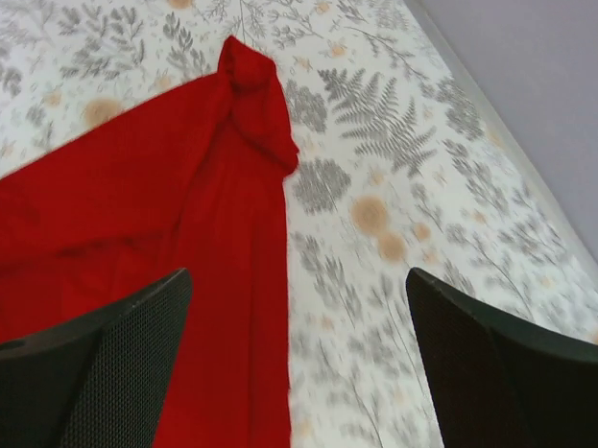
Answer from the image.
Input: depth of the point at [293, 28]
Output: 0.428 meters
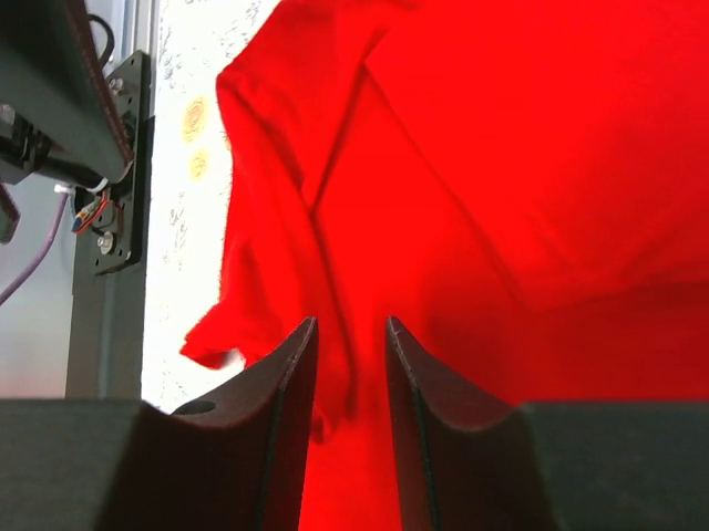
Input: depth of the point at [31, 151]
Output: 0.308 meters
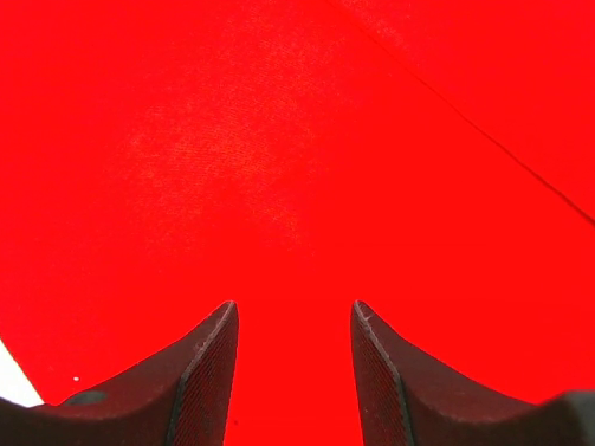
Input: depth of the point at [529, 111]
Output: 0.189 meters
